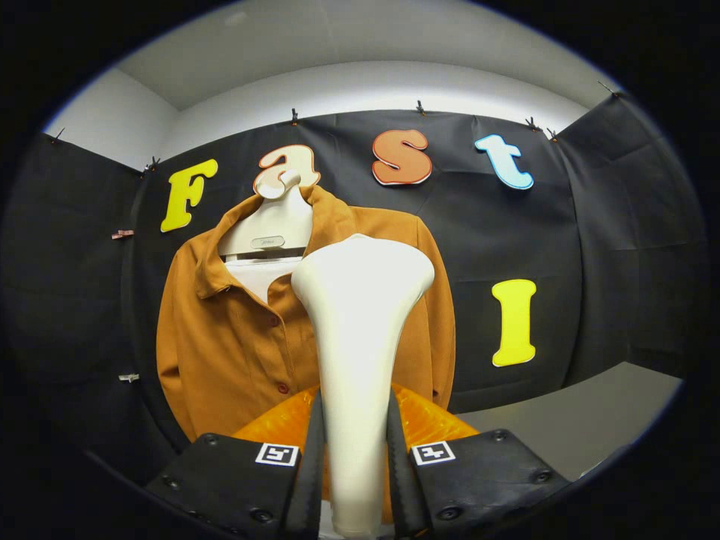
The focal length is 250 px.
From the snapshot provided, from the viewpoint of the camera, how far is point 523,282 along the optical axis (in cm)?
68.7

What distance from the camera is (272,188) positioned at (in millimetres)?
317

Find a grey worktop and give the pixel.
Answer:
[583,420]

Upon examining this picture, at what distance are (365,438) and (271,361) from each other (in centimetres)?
20.2

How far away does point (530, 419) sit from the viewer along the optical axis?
24.8 cm

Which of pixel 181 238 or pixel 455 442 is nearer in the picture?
pixel 455 442

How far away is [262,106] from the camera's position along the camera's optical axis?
40.61 inches

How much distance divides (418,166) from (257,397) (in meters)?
0.829

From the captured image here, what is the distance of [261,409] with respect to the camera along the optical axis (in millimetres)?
251

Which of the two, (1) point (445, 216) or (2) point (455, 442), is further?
(1) point (445, 216)

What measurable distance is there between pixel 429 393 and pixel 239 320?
0.245m

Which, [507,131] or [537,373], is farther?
[507,131]

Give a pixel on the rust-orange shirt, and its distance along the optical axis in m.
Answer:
[231,337], 0.273 m

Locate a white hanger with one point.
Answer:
(268, 221)

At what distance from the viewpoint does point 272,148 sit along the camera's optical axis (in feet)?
2.489

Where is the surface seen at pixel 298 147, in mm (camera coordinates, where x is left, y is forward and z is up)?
(217, 755, 504)

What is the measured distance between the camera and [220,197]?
722mm

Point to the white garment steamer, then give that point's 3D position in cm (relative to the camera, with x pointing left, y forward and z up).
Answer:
(357, 360), at (0.1, 11.4, -5.1)

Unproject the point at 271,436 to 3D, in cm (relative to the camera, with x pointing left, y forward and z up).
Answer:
(3.6, 7.2, -7.7)

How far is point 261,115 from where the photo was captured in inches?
40.16

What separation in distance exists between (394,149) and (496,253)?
52.6cm
